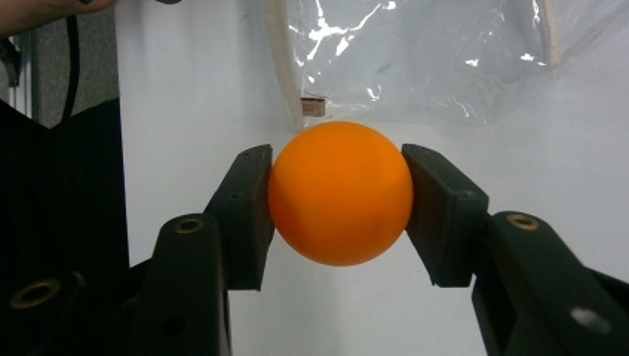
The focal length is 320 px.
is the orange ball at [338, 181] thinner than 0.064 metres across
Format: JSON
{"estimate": true}

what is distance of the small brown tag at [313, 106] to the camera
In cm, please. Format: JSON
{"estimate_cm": 23.5}

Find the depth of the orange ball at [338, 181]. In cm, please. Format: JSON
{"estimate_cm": 8.9}

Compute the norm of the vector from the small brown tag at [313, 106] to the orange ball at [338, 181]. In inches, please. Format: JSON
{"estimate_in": 6.1}

